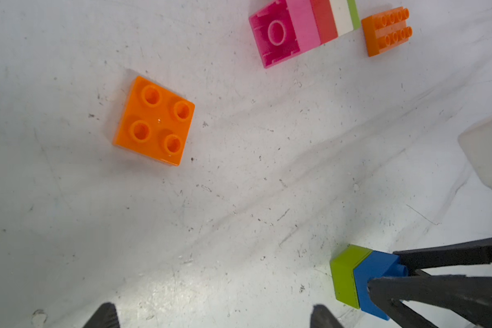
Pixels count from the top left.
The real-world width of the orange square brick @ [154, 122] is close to 3 centimeters.
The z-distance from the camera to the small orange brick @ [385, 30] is 25 centimeters.
